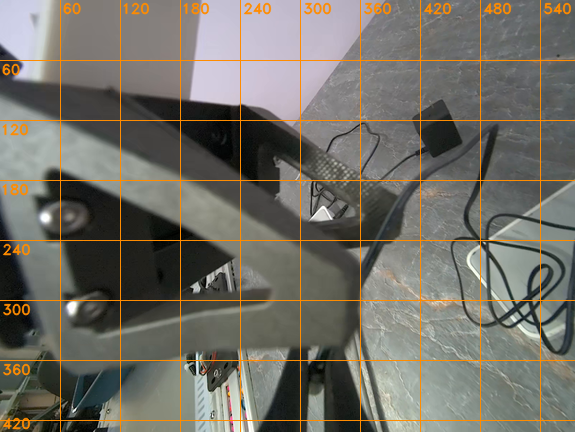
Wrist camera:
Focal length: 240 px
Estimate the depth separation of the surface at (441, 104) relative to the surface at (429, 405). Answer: 0.045 m.
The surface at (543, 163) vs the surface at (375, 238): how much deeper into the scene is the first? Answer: 0.108 m.
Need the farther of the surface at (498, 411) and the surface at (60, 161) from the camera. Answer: The surface at (498, 411).
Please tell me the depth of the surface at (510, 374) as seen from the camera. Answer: 0.164 m.
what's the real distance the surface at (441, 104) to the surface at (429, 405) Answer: 0.267 m.
